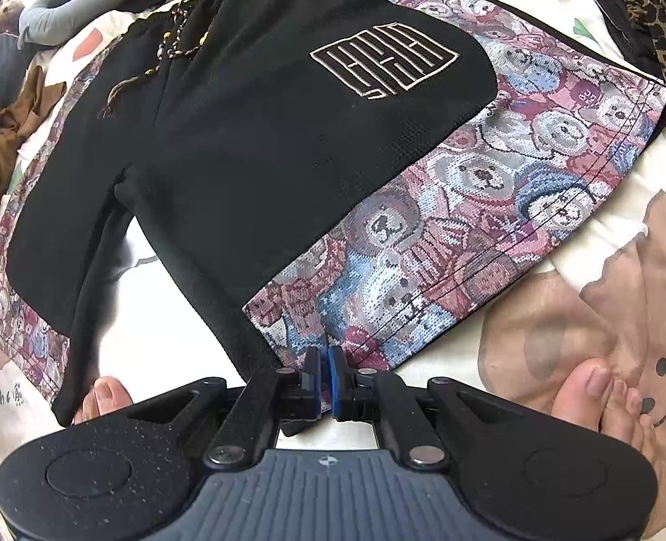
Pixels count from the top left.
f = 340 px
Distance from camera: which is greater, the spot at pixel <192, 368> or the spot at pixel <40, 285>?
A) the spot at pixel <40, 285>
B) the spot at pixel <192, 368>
A) the spot at pixel <40, 285>
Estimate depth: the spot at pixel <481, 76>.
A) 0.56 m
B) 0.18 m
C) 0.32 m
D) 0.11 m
B) 0.18 m
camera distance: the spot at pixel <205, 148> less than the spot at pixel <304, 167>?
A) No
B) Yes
A) No
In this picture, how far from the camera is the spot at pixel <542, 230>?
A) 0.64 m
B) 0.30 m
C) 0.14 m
C) 0.14 m
